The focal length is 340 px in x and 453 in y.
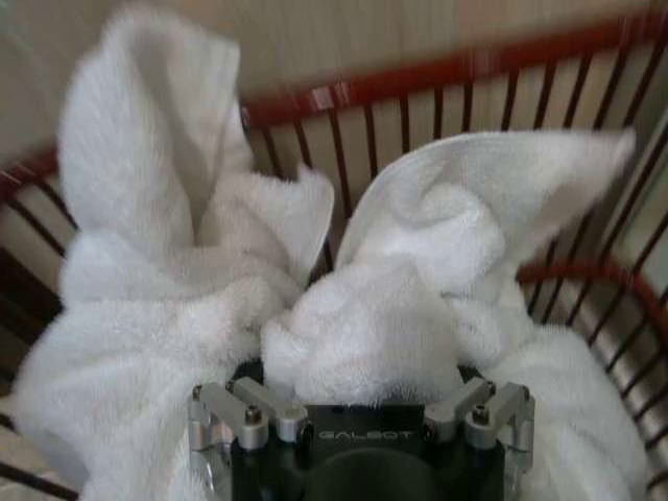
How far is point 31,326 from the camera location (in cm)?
28.1

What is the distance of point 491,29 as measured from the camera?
0.744ft

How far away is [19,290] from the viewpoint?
0.877 ft

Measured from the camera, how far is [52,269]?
10.58 inches

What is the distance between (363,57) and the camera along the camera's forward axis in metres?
0.227
